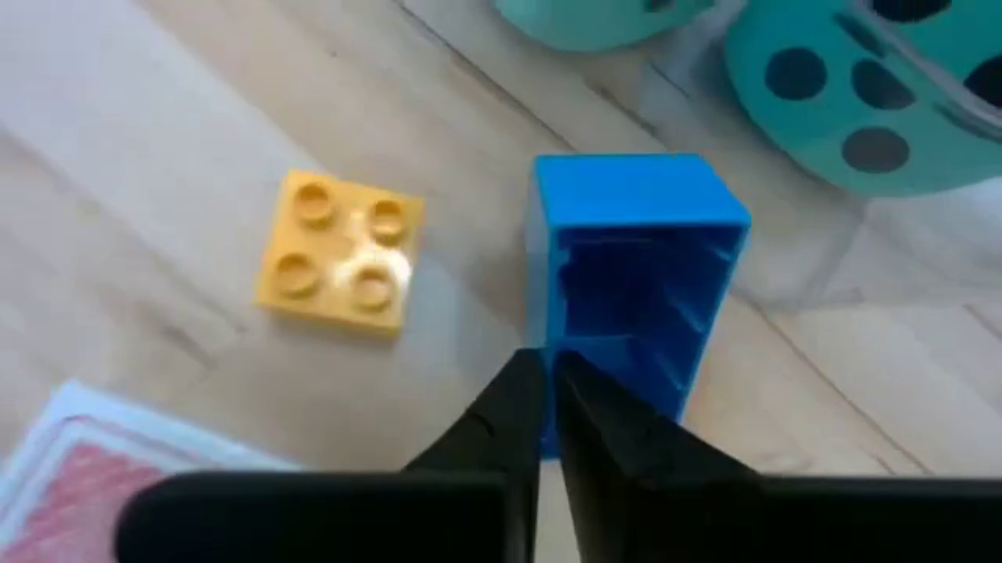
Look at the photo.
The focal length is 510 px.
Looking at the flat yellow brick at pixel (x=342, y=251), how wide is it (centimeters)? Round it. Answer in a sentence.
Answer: A gripper closing on the flat yellow brick at pixel (x=342, y=251) needs an opening of about 3 cm.
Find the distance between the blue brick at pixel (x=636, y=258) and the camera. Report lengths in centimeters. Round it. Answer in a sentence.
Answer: The depth at the blue brick at pixel (x=636, y=258) is 13 cm.
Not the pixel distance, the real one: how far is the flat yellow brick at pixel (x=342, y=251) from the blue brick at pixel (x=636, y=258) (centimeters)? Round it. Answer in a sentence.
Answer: The 3D distance between the flat yellow brick at pixel (x=342, y=251) and the blue brick at pixel (x=636, y=258) comes to 7 cm.
